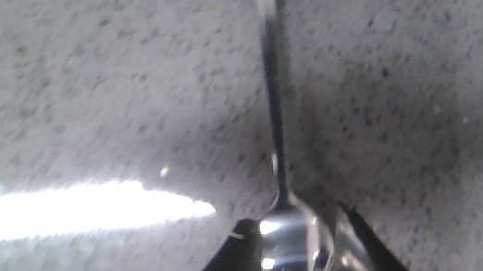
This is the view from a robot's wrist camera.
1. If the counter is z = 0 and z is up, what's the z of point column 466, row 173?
0.0 cm.
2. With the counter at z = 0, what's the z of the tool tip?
7.0 cm.
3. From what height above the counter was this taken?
18.2 cm.
